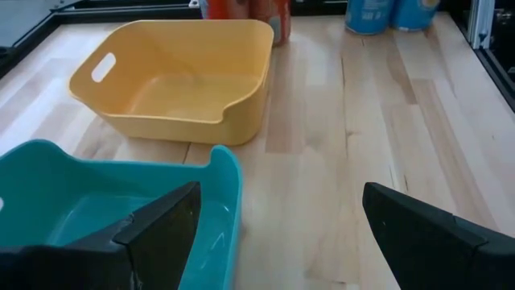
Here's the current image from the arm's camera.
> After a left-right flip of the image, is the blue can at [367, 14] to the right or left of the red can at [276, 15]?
left
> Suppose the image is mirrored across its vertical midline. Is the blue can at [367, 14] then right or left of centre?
left
